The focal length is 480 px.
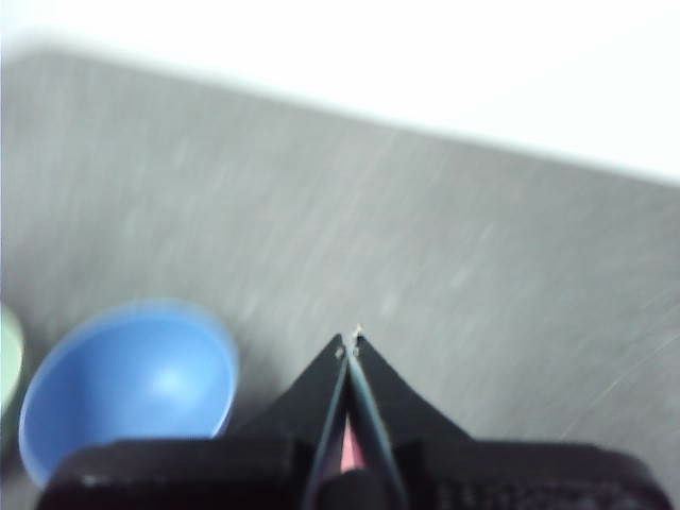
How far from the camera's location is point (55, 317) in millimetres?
462

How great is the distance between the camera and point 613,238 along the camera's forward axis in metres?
0.56

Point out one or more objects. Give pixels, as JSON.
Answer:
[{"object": "red bowl", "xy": [353, 449]}]

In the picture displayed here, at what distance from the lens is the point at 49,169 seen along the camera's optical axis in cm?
60.6

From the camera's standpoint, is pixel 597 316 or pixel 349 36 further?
pixel 349 36

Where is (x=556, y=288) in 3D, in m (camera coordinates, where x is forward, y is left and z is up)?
(0.508, -0.220, -0.037)

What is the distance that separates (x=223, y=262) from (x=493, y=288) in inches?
11.36

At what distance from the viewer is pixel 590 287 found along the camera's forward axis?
20.12 inches

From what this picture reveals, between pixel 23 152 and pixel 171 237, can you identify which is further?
pixel 23 152

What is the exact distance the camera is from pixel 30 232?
0.53 meters

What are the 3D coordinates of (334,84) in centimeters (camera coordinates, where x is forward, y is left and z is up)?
(76.3, 2.3, 26.9)

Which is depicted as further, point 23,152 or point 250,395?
point 23,152

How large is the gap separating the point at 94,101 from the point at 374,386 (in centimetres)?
76.5

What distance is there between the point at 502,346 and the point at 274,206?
302mm

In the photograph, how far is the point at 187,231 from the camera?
54.5cm

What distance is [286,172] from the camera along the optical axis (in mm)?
623

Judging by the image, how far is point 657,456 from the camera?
0.39m

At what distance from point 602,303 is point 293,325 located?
31.8 cm
